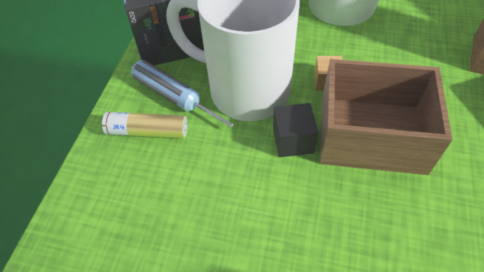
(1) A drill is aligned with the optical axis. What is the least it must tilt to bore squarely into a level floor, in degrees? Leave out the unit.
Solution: 35
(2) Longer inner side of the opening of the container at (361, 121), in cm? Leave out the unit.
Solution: 7.3
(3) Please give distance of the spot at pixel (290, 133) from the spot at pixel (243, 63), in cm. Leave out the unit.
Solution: 6.1
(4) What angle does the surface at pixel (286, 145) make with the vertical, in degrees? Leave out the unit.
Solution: 0
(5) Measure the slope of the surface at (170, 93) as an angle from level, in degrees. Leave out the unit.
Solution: 52
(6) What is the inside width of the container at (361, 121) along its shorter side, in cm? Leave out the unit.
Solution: 5.9
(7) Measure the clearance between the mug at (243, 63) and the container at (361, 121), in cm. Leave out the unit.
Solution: 2.8
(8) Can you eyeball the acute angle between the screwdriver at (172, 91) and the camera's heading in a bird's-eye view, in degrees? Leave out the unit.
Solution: 50
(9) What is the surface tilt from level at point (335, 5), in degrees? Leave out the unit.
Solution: 84
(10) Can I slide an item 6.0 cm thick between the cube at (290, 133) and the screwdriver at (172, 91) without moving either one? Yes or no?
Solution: No
